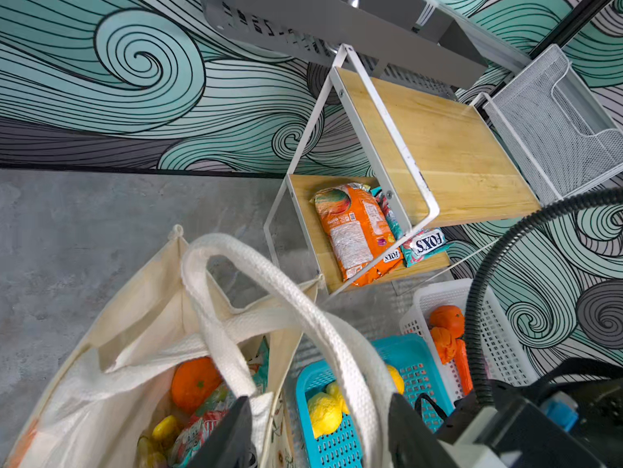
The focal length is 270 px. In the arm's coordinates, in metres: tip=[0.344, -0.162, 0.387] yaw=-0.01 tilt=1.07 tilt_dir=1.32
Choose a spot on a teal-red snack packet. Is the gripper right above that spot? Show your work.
Teal-red snack packet: pixel (197, 434)
Going straight down, the gripper lands at: (317, 408)
Gap right in the picture ≈ -0.020 m
Gap up in the picture ≈ -0.007 m
Picture right, in the arm's axes = (cos(yaw), sin(yaw)) = (cos(-0.01), sin(-0.01)) = (1.000, -0.010)
Picture up, in the arm's axes = (-sin(yaw), cos(yaw)) = (0.010, 1.000)
Move = gap right · picture right + gap up · picture up = -0.020 · (1.000, -0.010) + (-0.007) · (0.010, 1.000) = (-0.020, -0.007) m
Goal = tip + move = (0.344, -0.162) + (-0.020, -0.007) = (0.324, -0.169) m
Distance to move = √((-0.020)² + (-0.007)²) = 0.021 m
Lined up (within 0.02 m)? 0.021 ≥ 0.02, so no
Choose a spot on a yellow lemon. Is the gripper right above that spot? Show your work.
Yellow lemon: pixel (164, 427)
Going straight down, the gripper lands at: (317, 408)
Gap right in the picture ≈ -0.053 m
Gap up in the picture ≈ -0.002 m
Picture right, in the arm's axes = (cos(yaw), sin(yaw)) = (cos(-0.01), sin(-0.01)) = (1.000, -0.010)
Picture up, in the arm's axes = (-sin(yaw), cos(yaw)) = (0.010, 1.000)
Move = gap right · picture right + gap up · picture up = -0.053 · (1.000, -0.010) + (-0.002) · (0.010, 1.000) = (-0.053, -0.001) m
Goal = tip + move = (0.344, -0.162) + (-0.053, -0.001) = (0.291, -0.163) m
Distance to move = √((-0.053)² + (-0.001)²) = 0.053 m
Lined up (within 0.02 m)? 0.053 ≥ 0.02, so no
